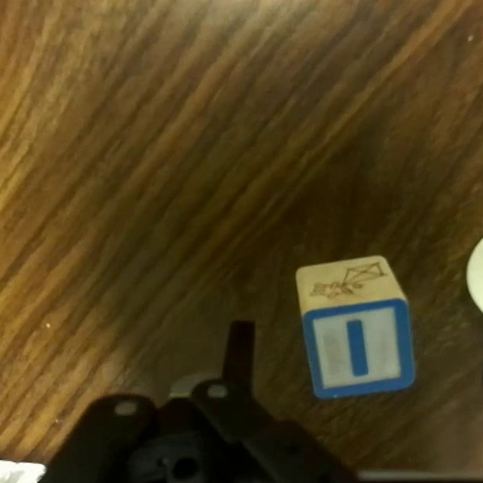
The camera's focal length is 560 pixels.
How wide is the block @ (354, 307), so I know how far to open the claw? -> 29 millimeters
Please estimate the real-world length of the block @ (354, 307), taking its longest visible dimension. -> 41 millimeters
